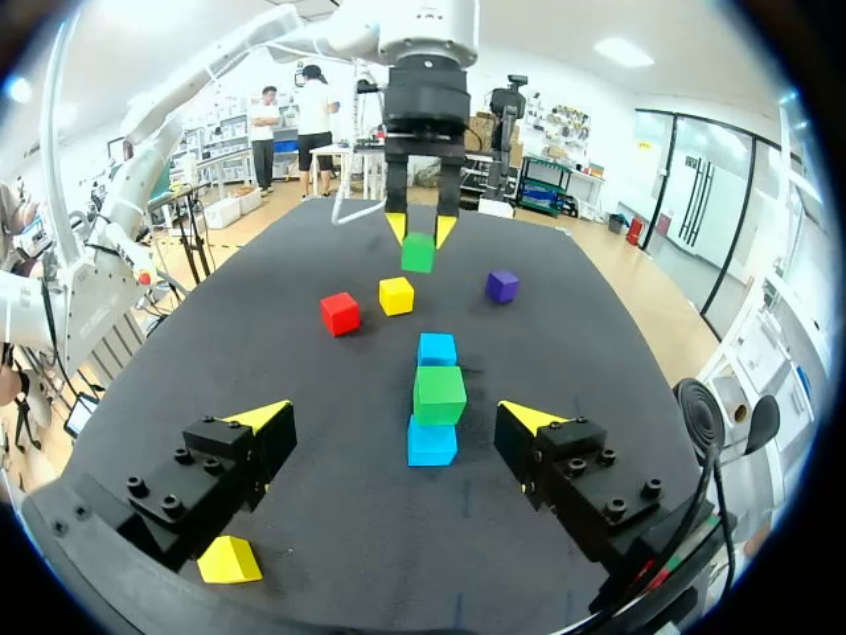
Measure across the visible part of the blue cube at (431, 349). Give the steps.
Physical size ≈ 3.2 cm
Edge pixels: (418, 349), (455, 349)
Size in pixels = 455 − 418 = 37 px
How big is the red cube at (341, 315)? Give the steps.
Physical size ≈ 4.0 cm
Edge pixels: (335, 295), (347, 331)
Size in pixels = √((347 − 335)² + (331 − 295)²) = 38 px
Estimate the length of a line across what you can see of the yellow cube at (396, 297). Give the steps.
Physical size ≈ 4.0 cm
Edge pixels: (396, 278), (396, 314)
Size in pixels = 314 − 278 = 36 px
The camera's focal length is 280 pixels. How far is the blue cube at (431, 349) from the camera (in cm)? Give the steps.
Distance = focal length × physical size / size in pixels = 280 × 3.2 / 37 = 24.2 cm
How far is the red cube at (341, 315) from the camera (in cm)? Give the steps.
Distance = focal length × physical size / size in pixels = 280 × 4.0 / 38 = 29.5 cm
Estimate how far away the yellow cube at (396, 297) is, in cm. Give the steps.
Distance = focal length × physical size / size in pixels = 280 × 4.0 / 36 = 31.1 cm
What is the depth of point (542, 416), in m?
0.086
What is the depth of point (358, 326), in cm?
29.5
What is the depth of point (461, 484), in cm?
16.9
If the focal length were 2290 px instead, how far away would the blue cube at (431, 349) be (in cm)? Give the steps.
Distance = focal length × physical size / size in pixels = 2290 × 3.2 / 37 = 198.1 cm
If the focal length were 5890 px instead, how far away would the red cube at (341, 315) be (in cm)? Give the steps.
Distance = focal length × physical size / size in pixels = 5890 × 4.0 / 38 = 620.0 cm
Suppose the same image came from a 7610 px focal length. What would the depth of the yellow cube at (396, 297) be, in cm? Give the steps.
Distance = focal length × physical size / size in pixels = 7610 × 4.0 / 36 = 845.6 cm
